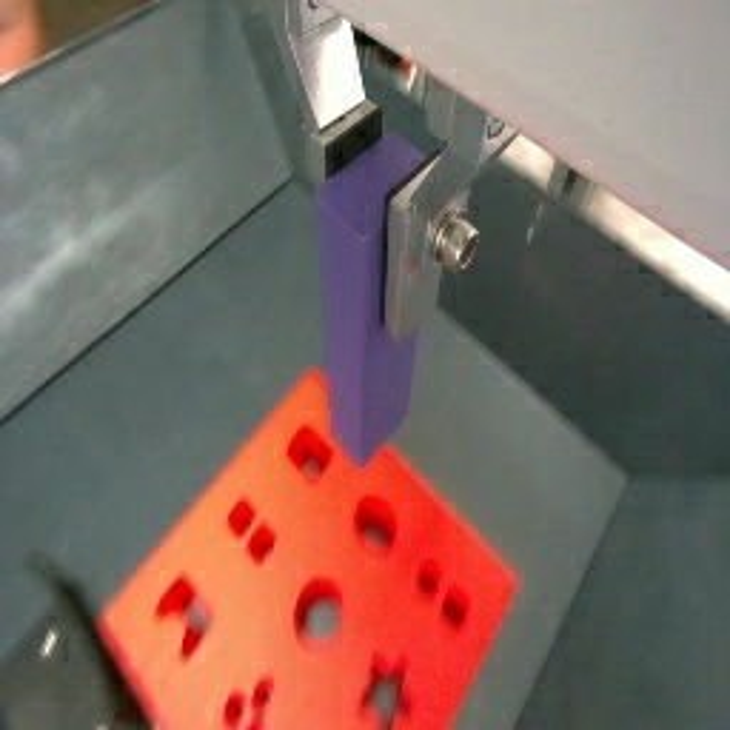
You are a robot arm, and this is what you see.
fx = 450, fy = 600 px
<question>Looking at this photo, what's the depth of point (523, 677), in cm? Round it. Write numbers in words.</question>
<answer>Thirty-seven centimetres</answer>
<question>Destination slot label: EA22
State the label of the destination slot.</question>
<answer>EA22</answer>
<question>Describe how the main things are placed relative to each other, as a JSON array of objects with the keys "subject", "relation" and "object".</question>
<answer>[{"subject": "purple block", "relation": "held between", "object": "gripper jaws"}, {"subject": "red board", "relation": "in", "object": "grey bin"}]</answer>
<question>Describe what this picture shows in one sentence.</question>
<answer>A metal gripper holds a long purple block above a red board with variously shaped holes, inside a grey bin.</answer>
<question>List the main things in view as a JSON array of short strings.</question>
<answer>["purple block", "metal gripper", "red board with cut-out holes", "grey bin"]</answer>
